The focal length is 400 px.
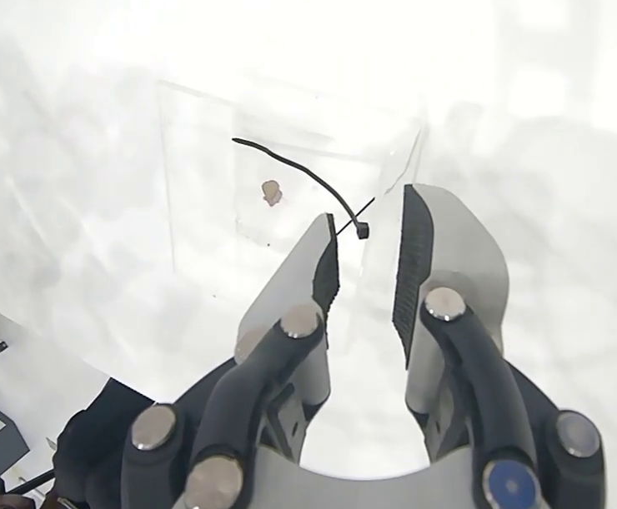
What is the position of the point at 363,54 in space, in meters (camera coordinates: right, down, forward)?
(0.019, -0.076, 0.144)

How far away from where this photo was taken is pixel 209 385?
86mm

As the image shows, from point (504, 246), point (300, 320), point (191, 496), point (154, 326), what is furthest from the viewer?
point (154, 326)

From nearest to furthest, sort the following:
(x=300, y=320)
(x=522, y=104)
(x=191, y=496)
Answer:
(x=191, y=496)
(x=300, y=320)
(x=522, y=104)

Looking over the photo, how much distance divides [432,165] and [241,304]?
6.07 inches

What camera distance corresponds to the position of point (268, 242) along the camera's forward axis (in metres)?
0.223

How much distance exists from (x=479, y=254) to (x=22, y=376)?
8.875 ft

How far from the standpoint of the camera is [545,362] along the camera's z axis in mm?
176

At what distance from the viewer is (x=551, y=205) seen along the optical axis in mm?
138

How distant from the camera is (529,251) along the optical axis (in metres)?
0.152

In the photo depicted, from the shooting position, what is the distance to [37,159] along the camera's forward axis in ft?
0.964

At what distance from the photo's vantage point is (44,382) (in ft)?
7.118

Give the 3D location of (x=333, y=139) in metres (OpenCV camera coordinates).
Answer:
(0.010, -0.049, 0.170)

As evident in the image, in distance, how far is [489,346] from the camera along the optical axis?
0.078 metres

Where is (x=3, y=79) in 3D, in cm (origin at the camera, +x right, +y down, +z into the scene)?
(-19.9, -11.2, 26.9)

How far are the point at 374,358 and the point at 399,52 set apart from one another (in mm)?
161

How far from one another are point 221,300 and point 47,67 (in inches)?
6.76

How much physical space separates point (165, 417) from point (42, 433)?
2954mm

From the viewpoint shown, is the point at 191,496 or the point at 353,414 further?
the point at 353,414

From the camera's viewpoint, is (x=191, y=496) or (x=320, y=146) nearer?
(x=191, y=496)

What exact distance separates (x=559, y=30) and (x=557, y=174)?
51 millimetres

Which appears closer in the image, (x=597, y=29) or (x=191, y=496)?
(x=191, y=496)

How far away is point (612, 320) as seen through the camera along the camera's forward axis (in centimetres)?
15.0
